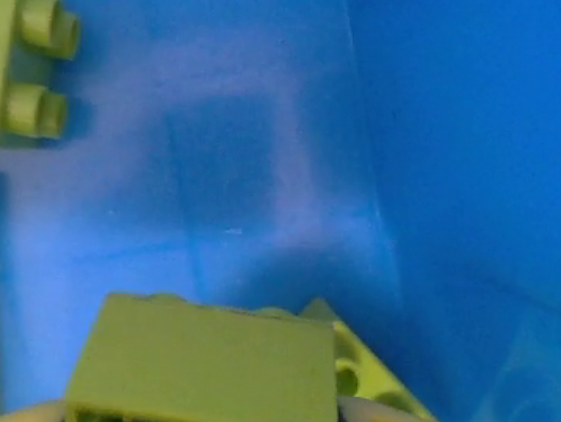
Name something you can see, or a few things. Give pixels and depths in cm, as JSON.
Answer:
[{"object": "lime green brick", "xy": [201, 408], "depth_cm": 7.3}]

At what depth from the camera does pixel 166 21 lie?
127mm

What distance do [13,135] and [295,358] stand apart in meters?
0.066

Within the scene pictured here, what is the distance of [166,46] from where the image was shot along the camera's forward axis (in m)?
0.128

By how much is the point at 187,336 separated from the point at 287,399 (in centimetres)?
1.6

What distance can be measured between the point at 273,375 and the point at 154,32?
0.080m

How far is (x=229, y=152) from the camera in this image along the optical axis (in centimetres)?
13.2

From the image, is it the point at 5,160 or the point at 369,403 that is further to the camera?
the point at 5,160

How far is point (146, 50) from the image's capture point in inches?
5.02

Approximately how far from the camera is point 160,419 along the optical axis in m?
0.072

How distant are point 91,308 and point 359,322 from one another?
0.059 meters

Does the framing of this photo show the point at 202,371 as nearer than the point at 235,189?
Yes

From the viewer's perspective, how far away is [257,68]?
0.131 m

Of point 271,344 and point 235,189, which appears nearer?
point 271,344

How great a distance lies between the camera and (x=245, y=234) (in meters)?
0.135

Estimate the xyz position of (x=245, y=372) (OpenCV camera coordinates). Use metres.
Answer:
(-0.005, 0.020, 0.079)

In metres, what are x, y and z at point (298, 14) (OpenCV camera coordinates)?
(0.004, -0.041, 0.130)

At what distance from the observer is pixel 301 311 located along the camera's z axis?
0.138 meters
